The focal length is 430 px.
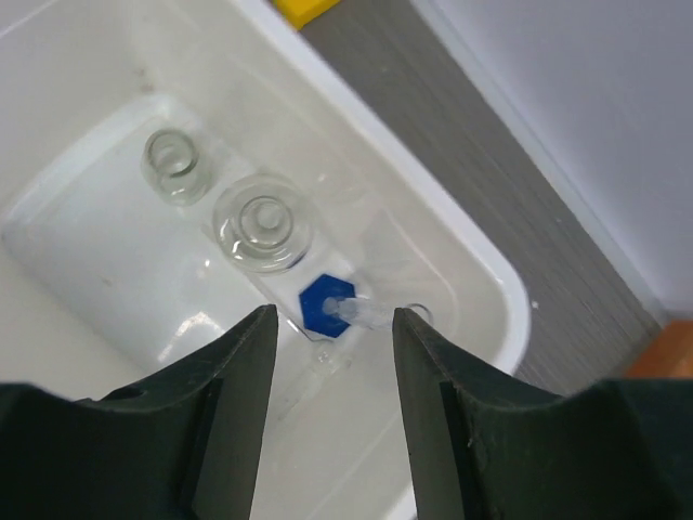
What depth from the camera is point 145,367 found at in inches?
13.59

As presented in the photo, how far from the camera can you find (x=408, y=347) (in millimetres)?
116

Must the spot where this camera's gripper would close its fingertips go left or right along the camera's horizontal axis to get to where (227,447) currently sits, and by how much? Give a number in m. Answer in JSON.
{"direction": "left", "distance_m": 0.021}

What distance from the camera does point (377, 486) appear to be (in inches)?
8.95

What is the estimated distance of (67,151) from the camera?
0.334 metres

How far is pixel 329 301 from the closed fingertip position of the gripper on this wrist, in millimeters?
224

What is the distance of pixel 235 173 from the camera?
37.0 centimetres

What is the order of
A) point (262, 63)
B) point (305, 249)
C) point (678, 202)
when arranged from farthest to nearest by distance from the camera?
point (678, 202) > point (305, 249) > point (262, 63)

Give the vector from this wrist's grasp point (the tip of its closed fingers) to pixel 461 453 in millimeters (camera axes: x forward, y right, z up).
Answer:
(-82, 21, -12)

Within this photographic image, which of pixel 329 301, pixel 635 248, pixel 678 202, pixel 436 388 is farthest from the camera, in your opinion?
pixel 635 248

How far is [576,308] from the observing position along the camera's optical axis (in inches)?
18.08

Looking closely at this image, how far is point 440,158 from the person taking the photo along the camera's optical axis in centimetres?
42.4

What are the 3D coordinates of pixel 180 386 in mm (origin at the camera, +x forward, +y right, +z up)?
(78, -30, -22)

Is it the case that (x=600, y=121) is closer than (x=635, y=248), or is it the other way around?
(x=600, y=121)

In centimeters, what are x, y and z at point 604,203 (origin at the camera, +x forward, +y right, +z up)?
(46.0, 28.8, 6.7)

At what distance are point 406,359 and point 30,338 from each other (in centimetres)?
33.1

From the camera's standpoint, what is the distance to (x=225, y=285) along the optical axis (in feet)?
1.195

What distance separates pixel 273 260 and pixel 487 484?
27.5 cm

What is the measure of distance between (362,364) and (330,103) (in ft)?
0.732

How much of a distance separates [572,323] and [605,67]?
252 millimetres

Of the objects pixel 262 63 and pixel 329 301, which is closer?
pixel 262 63

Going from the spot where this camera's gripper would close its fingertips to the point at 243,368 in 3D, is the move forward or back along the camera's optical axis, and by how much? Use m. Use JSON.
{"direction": "back", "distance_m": 0.051}

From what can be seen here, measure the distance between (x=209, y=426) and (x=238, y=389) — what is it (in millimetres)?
20

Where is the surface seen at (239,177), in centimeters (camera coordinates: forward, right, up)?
(37.1, -8.8, 7.7)

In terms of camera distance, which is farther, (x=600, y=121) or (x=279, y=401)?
(x=600, y=121)

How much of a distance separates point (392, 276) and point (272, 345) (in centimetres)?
20.3

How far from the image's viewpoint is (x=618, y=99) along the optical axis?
1.220 ft
